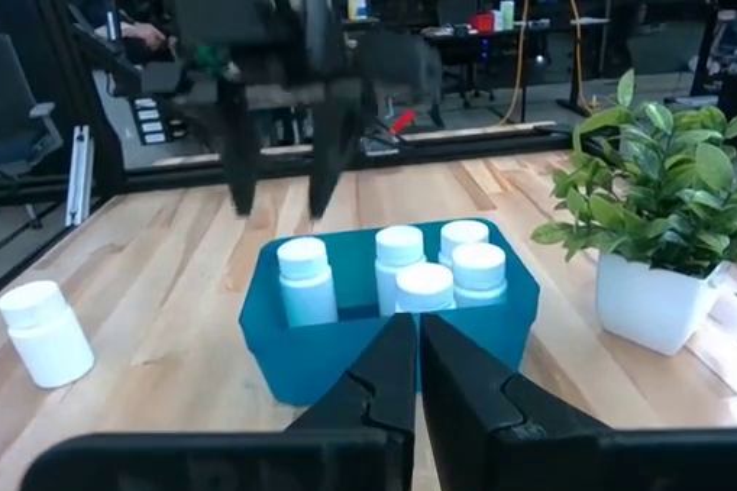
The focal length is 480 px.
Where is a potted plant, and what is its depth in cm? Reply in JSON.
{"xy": [675, 219], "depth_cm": 26.6}
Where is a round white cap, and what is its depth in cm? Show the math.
Position in the image: (478, 258)
Edges: (452, 266), (504, 266)
Span in pixels = 504 - 452 = 52 px
Real span ≈ 3.4 cm
Depth = focal length × real span / span in pixels = 480 × 3.4 / 52 = 31.4 cm
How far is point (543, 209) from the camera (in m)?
0.564
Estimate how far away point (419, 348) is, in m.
0.092
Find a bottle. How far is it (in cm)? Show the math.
Position in the image: (307, 287)
Edges: (280, 284), (331, 278)
Span in pixels = √((331 - 280)² + (284 - 278)²) = 51 px
Real span ≈ 3.9 cm
Depth = focal length × real span / span in pixels = 480 × 3.9 / 51 = 36.7 cm
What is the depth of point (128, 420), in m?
0.314
